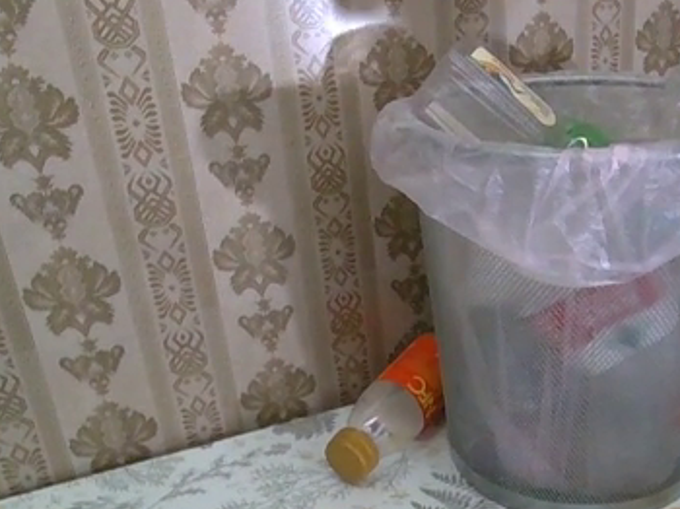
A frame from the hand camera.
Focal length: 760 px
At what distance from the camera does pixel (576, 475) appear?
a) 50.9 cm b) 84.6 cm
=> a) 50.9 cm
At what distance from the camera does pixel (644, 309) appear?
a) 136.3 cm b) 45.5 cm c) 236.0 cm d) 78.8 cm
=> b) 45.5 cm
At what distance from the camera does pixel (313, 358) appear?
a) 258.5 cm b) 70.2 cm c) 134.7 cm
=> b) 70.2 cm
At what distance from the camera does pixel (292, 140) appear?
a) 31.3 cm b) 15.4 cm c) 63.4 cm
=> c) 63.4 cm
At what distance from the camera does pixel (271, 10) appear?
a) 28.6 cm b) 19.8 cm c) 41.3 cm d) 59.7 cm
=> d) 59.7 cm
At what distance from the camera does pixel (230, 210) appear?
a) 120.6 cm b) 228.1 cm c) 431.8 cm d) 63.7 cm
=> d) 63.7 cm
